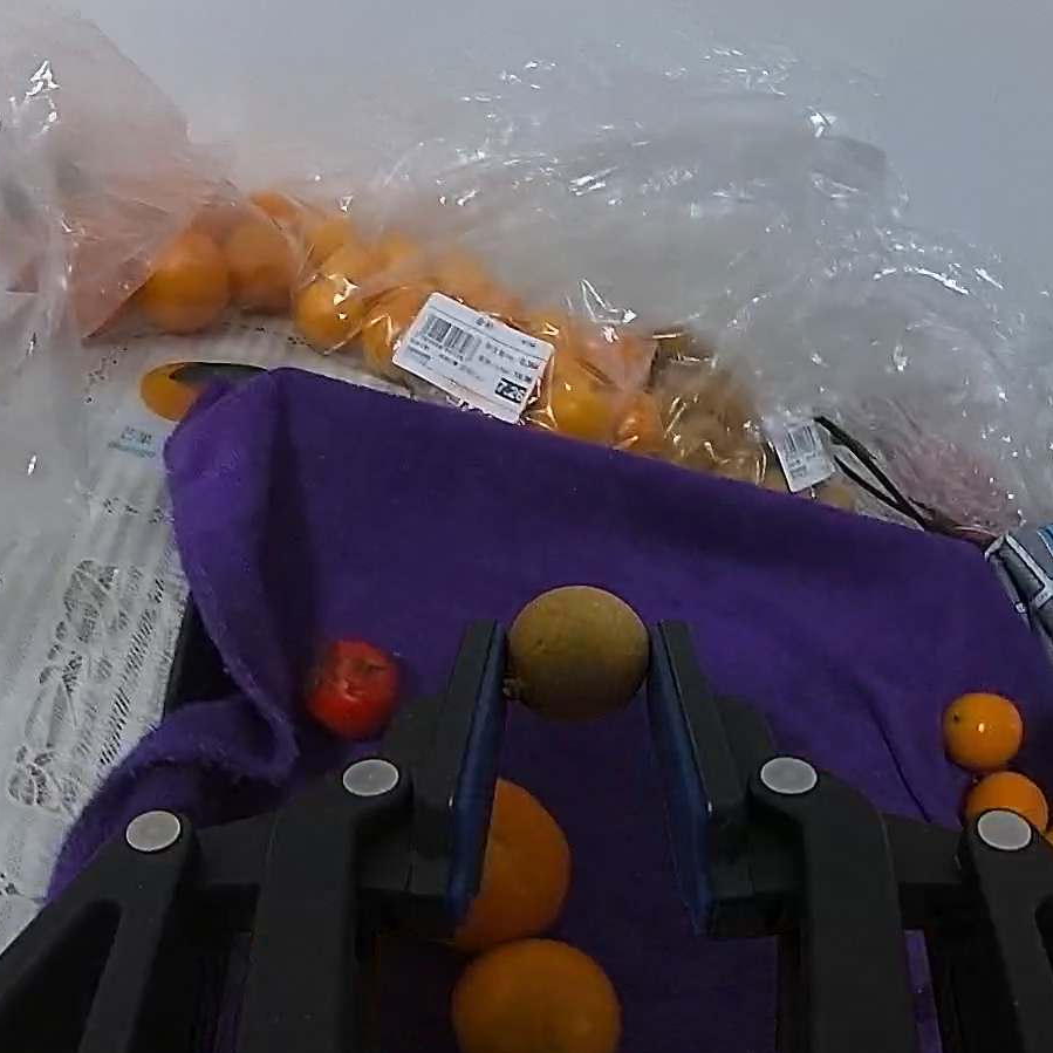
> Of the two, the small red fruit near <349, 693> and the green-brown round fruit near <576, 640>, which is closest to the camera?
The green-brown round fruit.
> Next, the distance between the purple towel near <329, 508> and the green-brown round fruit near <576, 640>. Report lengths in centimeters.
Roughly 12.0 centimetres.
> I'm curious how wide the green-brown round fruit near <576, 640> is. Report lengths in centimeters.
Roughly 2.2 centimetres.
